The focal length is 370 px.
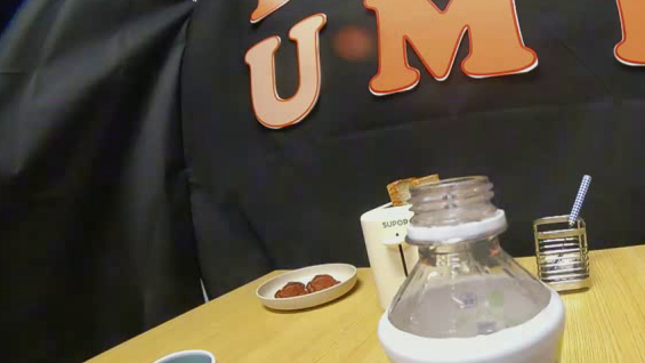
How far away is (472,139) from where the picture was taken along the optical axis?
662 mm

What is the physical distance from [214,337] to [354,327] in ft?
0.853

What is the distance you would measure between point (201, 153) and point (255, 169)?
0.981 ft

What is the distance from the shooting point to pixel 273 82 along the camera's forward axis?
1005mm

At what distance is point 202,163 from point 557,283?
1.145 m

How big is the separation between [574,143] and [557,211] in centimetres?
15.2

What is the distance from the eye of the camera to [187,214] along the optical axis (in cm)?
128.2

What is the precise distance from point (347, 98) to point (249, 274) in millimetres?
690

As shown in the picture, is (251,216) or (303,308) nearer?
(303,308)

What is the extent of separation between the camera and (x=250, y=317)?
614 millimetres

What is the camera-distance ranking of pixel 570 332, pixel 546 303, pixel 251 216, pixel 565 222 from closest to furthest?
pixel 546 303 < pixel 570 332 < pixel 565 222 < pixel 251 216

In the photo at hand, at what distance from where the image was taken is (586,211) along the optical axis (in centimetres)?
54.4

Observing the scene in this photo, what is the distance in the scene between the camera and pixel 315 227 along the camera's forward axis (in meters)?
0.956

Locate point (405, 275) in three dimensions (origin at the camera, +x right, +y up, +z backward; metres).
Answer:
(0.102, -0.137, -0.455)

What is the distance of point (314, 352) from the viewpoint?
1.379 ft

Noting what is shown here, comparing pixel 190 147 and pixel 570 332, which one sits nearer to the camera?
pixel 570 332

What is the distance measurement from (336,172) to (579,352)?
0.694 m

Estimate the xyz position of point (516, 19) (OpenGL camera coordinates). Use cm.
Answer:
(32.4, 37.0, -58.8)

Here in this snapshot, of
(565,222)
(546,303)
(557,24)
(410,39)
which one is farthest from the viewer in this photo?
(410,39)

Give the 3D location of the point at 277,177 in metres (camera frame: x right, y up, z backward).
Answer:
(-0.124, 0.014, -1.024)

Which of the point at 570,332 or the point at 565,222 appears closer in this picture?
the point at 570,332

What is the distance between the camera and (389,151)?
779 millimetres

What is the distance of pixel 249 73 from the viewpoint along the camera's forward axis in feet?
3.537
